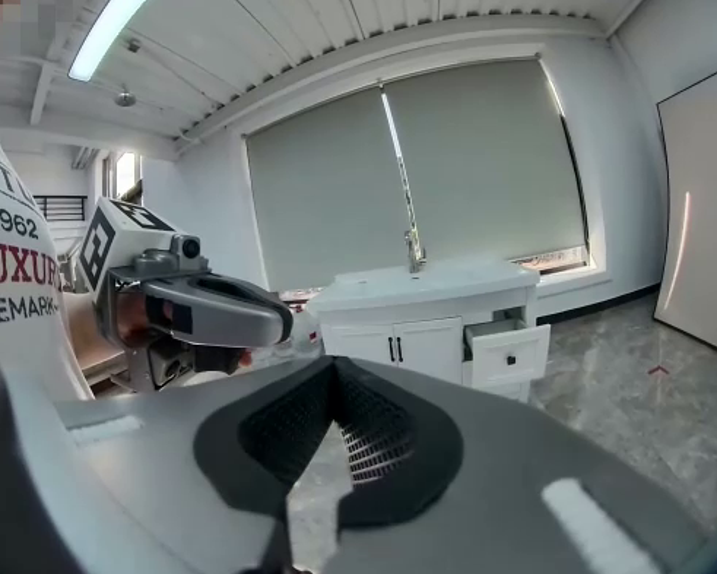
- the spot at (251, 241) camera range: 238.5 cm
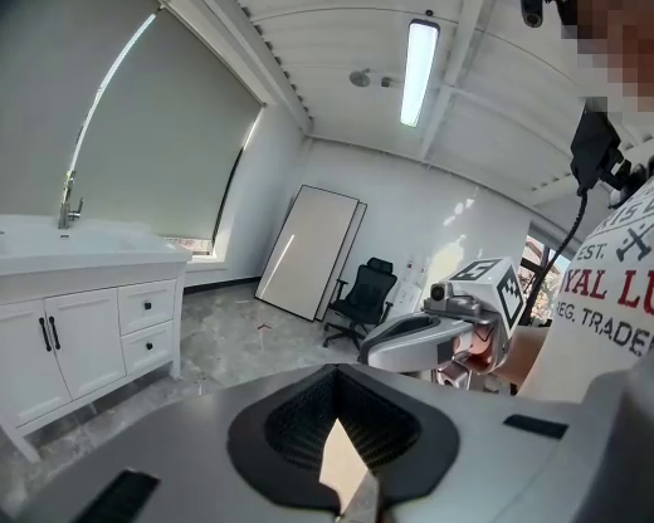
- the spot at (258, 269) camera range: 332.6 cm
